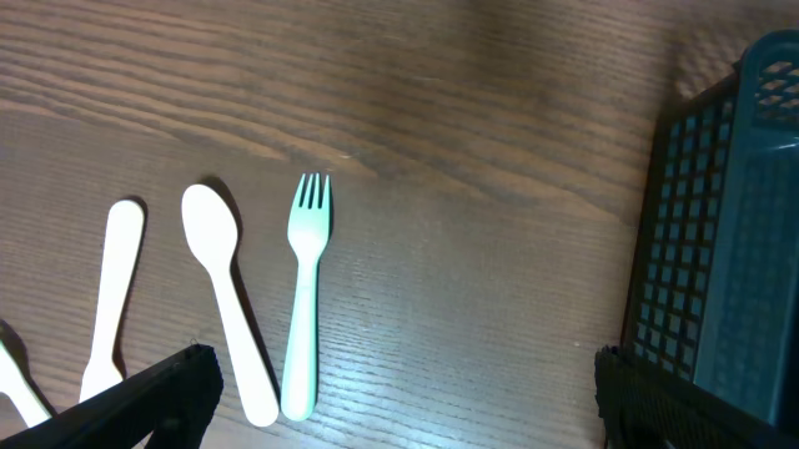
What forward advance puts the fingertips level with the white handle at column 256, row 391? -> 0.117 m
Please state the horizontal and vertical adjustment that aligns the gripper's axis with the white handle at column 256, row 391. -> 0.094 m left; 0.140 m down
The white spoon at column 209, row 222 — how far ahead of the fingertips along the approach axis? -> 0.162 m
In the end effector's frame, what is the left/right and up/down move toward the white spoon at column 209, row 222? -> 0.123 m left; 0.040 m down
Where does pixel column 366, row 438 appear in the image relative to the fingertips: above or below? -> below
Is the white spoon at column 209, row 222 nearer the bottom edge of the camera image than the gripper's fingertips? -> no
